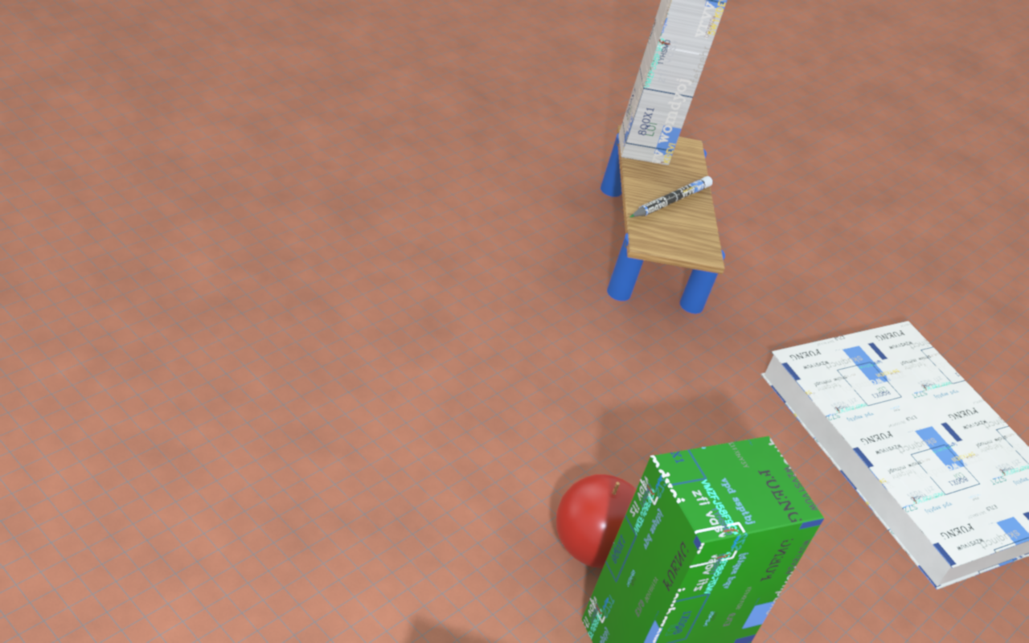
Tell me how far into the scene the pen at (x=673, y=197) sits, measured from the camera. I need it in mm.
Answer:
about 1087 millimetres
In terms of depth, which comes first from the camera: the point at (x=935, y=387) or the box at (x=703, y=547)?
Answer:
the box at (x=703, y=547)
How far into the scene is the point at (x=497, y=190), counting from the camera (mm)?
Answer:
about 1159 millimetres
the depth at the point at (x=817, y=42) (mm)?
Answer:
about 1535 millimetres
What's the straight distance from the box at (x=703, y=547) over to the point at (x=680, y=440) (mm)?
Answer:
about 291 millimetres
